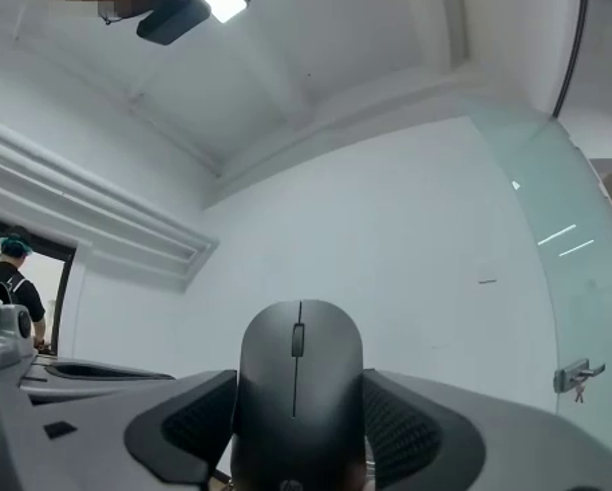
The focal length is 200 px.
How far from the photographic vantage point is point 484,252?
2.627 ft

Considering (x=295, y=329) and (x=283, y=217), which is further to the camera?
(x=283, y=217)

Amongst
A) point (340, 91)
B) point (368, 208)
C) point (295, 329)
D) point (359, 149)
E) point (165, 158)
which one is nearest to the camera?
point (295, 329)

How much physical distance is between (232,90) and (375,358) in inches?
100.01

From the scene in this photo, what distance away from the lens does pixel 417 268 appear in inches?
36.44

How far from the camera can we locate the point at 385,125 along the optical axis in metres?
1.617

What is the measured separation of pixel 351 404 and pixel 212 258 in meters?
1.798

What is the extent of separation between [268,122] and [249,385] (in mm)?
2555

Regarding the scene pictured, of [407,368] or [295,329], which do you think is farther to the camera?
[407,368]

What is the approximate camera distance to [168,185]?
176.3 cm

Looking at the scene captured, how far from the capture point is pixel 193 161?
210.0cm

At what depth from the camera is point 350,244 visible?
3.726ft

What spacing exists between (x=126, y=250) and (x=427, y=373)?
7.112 ft

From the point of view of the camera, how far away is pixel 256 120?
6.854 feet

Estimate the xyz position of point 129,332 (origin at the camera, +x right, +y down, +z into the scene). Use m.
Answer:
(-1.410, 0.646, 1.186)

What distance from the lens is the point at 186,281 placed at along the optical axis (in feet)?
5.676

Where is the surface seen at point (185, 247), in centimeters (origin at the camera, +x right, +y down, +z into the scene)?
(-111.3, -0.4, 170.4)
